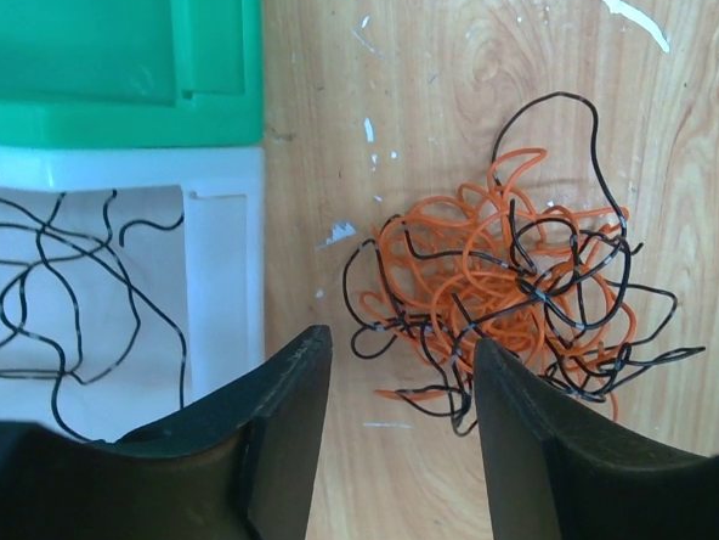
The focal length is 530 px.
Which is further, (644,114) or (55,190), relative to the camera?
(644,114)

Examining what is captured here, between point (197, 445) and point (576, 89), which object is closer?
point (197, 445)

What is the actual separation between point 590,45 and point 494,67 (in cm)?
3.7

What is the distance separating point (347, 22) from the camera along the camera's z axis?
0.634 ft

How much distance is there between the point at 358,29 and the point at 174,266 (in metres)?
0.120

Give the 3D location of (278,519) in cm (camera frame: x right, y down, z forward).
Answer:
(-1.4, 4.4, 9.2)

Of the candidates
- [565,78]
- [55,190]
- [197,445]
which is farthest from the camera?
[565,78]

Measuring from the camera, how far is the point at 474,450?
245 mm

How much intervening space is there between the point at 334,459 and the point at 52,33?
20.8 centimetres

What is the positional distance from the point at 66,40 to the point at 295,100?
8.4 centimetres

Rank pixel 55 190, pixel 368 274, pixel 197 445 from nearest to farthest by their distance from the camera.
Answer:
pixel 197 445 < pixel 55 190 < pixel 368 274

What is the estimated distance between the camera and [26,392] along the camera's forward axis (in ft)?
0.775

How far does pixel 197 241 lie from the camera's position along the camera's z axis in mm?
175

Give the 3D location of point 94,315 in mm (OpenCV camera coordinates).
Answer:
(-113, 20, 233)

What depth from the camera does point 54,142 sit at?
0.440 ft

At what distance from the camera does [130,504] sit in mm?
50

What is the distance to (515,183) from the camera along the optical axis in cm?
20.6

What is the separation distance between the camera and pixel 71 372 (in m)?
0.240

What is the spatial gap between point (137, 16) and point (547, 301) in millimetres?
181

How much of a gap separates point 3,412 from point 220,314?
0.118 m

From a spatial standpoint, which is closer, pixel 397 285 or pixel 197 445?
pixel 197 445

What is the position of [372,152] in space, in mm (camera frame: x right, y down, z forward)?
(5, -46, 207)

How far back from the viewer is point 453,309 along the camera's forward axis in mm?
201
